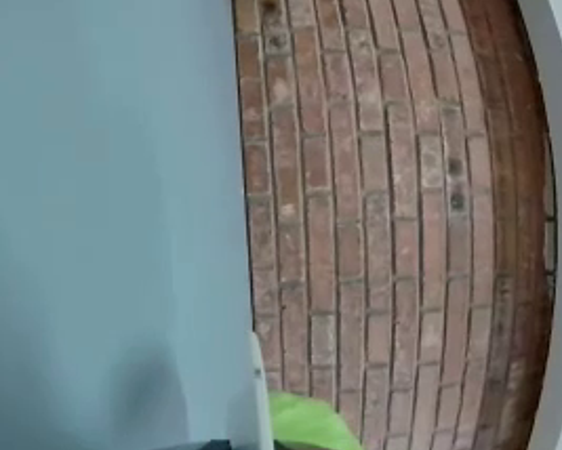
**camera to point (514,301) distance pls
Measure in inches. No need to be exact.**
24 inches

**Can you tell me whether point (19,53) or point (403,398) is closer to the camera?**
point (19,53)

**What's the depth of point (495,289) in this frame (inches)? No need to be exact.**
24 inches

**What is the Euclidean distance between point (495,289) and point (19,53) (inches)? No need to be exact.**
31 inches

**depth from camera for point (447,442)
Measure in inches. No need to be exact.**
23 inches

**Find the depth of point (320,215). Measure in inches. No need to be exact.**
25 inches

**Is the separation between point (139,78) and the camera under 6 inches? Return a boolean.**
false

